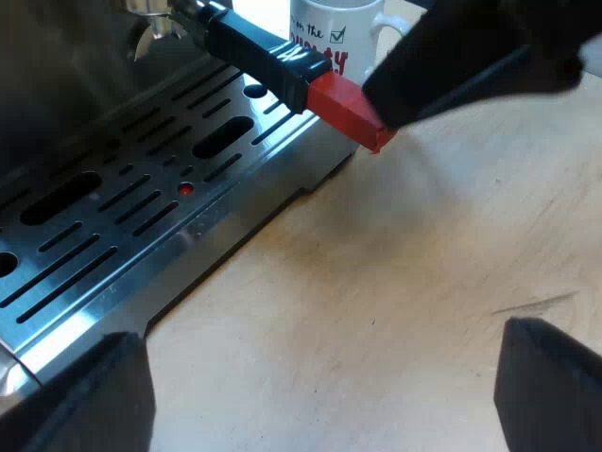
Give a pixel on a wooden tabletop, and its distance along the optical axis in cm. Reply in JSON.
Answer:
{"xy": [404, 283], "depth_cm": 40.5}

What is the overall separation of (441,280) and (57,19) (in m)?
0.301

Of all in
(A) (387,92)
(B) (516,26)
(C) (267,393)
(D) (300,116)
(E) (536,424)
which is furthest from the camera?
(D) (300,116)

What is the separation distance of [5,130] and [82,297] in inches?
4.83

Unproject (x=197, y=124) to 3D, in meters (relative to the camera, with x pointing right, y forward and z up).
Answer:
(-0.076, 0.422, 0.074)

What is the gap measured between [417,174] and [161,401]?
0.894 ft

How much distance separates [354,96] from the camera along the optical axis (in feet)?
0.925

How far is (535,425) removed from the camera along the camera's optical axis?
0.103 meters

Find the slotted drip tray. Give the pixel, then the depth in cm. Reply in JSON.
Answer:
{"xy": [103, 235], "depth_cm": 34.8}

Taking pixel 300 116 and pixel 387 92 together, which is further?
pixel 300 116

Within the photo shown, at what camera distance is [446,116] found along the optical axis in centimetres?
53.5

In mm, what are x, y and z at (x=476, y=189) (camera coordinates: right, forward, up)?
(145, 472, 30)

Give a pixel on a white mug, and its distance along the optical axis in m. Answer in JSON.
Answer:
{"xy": [329, 32], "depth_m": 0.482}

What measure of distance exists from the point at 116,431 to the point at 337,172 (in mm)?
392

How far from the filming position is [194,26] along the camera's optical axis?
1.082 ft

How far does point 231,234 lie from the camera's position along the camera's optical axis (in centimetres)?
38.5

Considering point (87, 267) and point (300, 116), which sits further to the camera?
point (300, 116)

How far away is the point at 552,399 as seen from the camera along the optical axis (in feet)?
0.316

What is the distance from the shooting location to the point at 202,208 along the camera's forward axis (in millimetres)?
369

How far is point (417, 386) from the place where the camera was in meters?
0.353
